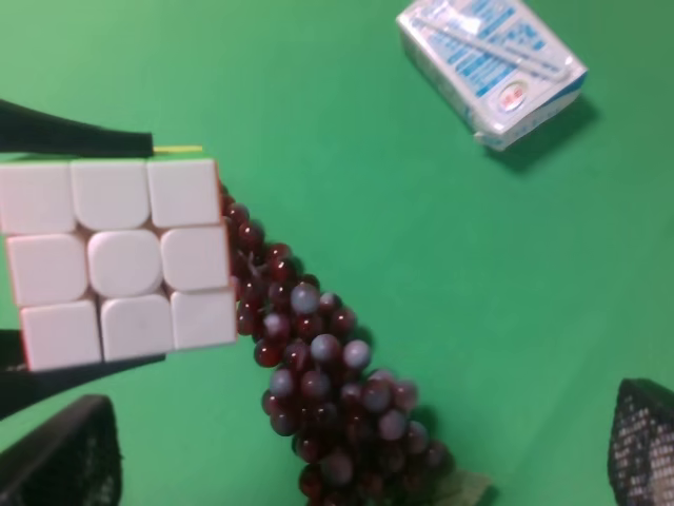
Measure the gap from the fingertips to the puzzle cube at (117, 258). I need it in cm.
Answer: Roughly 8.9 cm.
